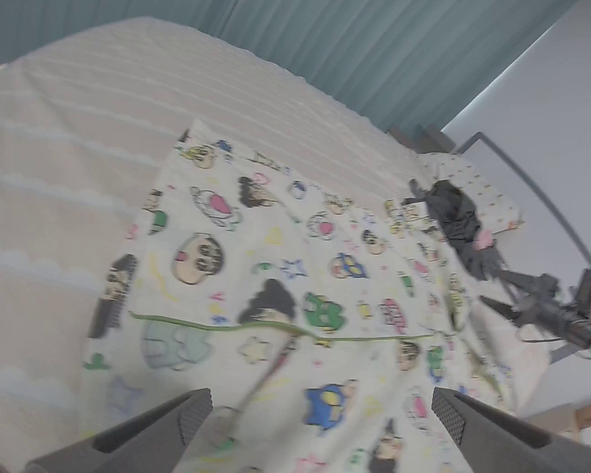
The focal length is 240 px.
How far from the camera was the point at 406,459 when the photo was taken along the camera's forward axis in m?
0.135

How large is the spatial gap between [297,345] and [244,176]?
0.669 ft

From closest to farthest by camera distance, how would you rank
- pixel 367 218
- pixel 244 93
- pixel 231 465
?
pixel 231 465 < pixel 367 218 < pixel 244 93

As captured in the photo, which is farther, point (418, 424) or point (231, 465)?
point (418, 424)

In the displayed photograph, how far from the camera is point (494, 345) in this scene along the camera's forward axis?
0.374 metres

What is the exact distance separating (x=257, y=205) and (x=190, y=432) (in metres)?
0.222

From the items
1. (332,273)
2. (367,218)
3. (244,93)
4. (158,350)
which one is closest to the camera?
(158,350)

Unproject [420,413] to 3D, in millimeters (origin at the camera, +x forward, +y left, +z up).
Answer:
(175, -123, -173)

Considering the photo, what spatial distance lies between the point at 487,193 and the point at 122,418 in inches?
65.67

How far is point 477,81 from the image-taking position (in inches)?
53.65

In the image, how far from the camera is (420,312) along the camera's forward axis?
0.288 meters

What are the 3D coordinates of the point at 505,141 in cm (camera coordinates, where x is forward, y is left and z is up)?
(120.7, -137.1, 70.7)

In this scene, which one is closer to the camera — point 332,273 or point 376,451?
point 376,451

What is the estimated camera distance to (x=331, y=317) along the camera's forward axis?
0.692 feet

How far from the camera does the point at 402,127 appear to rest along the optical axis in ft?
5.472

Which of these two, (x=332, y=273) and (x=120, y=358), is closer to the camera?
(x=120, y=358)

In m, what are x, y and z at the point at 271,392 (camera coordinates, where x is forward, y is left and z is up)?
(0.139, 0.018, -0.104)

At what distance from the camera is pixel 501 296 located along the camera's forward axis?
0.644 meters

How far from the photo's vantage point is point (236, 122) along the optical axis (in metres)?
0.396

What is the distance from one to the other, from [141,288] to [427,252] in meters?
0.462

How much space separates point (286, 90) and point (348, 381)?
0.827 metres

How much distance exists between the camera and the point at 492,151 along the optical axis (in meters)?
1.281

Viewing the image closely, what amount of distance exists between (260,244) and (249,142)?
0.211 m
